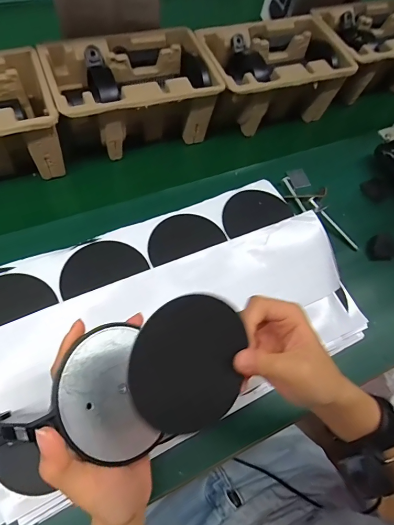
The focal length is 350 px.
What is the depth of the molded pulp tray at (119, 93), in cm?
51.1
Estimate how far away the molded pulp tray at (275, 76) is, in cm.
57.3
